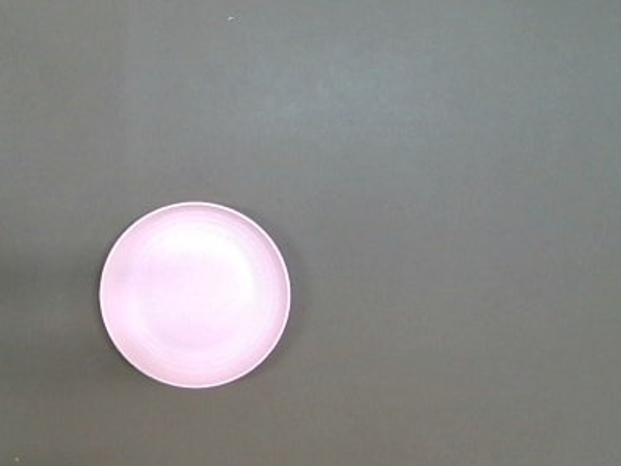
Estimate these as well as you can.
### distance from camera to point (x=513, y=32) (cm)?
about 66cm

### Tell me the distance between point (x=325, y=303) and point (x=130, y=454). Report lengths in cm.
about 27cm

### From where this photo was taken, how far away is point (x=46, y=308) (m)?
about 0.62m

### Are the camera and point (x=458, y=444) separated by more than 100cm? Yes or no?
no

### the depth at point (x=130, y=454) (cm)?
about 65cm

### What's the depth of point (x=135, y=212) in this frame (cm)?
about 63cm

